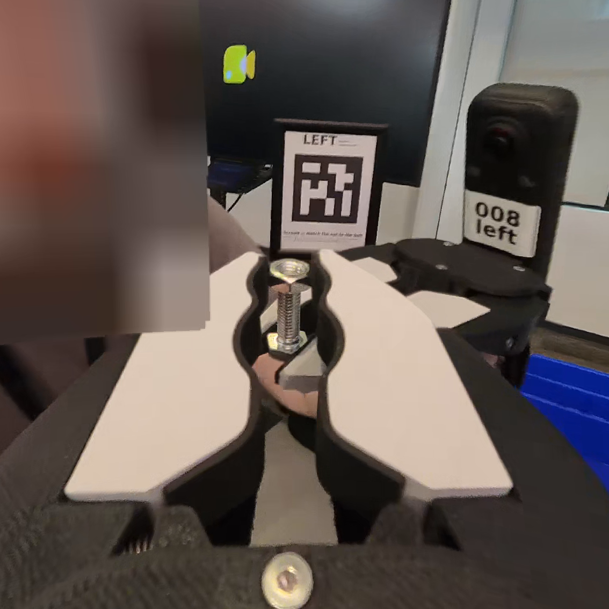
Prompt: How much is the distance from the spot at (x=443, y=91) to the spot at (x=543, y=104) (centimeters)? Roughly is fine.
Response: 257 cm

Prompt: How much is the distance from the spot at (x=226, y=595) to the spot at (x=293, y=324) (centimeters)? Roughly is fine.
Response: 10 cm

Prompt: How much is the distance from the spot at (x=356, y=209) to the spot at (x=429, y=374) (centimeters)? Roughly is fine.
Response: 93 cm

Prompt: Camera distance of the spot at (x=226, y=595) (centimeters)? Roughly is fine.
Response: 5 cm

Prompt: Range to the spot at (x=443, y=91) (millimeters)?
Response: 2381 mm

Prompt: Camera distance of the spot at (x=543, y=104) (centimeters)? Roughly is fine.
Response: 18 cm

